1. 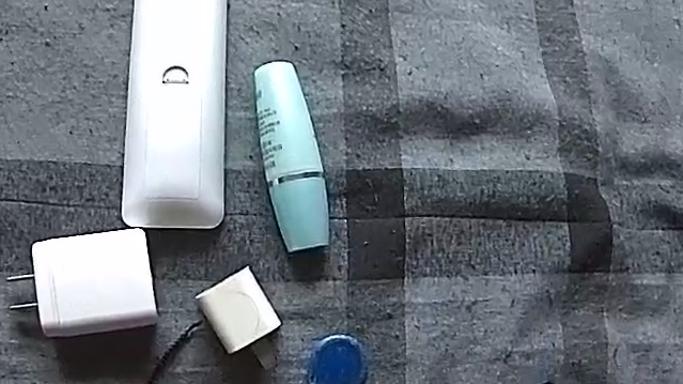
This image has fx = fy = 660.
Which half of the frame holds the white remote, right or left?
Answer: Left
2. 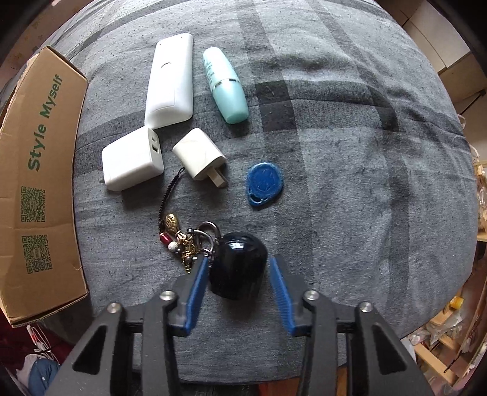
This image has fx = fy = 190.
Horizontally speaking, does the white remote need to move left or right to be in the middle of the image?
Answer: Right
